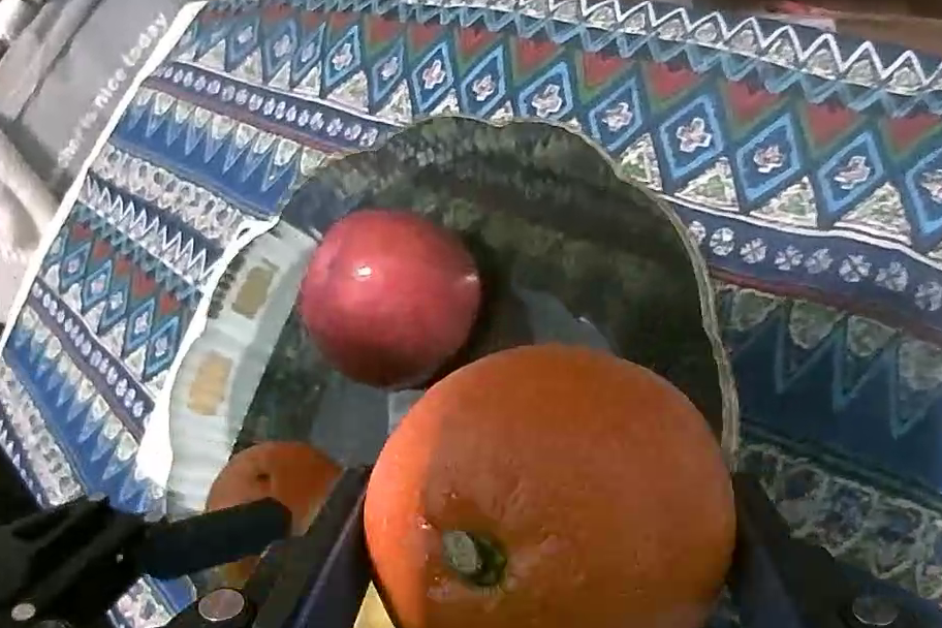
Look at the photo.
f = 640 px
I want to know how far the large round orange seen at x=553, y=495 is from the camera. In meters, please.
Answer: 0.084
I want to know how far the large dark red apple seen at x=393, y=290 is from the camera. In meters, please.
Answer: 0.229
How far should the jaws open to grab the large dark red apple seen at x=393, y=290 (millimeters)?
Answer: 68
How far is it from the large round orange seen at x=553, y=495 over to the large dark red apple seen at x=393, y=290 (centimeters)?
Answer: 16.0
